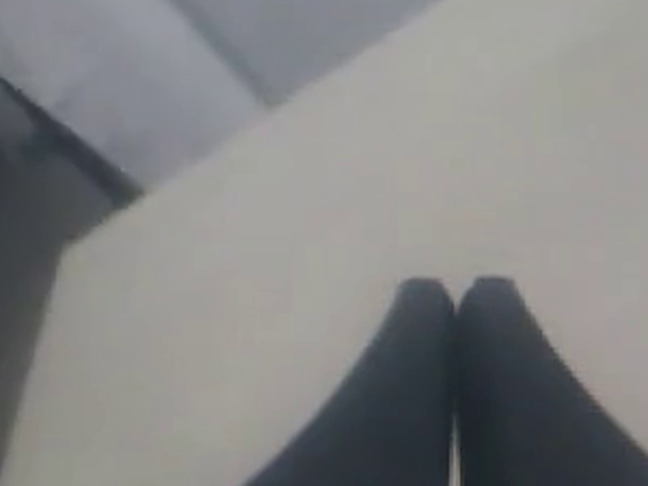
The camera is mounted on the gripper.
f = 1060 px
how much deeper in the frame is the spot at pixel 126,65 than the spot at pixel 601,234 50.2 centimeters
What is the distance between the camera and the spot at pixel 221,484? 47.7 centimeters
Relative to the camera, is the spot at pixel 428,150 farther off than the spot at pixel 405,312? Reply YES or NO. YES
Estimate depth: the spot at pixel 158,333. 60.5 centimeters
